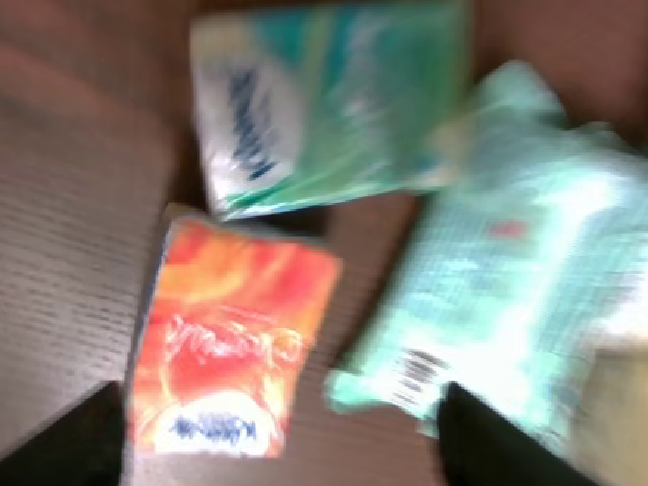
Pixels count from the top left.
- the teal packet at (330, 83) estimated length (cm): 7.3
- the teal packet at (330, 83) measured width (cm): 5.1
